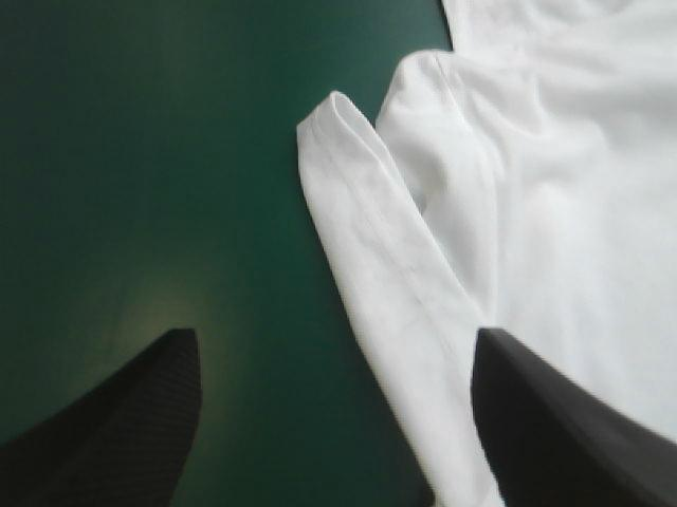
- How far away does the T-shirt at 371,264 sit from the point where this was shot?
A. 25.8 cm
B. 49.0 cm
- A
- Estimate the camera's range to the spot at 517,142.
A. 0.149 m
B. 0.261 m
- B
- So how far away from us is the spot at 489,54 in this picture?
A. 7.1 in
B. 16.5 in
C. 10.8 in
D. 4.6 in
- C
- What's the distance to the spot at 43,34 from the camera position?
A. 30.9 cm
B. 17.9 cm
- A
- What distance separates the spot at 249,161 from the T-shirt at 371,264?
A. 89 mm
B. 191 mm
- A
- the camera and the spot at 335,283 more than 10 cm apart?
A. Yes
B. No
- A
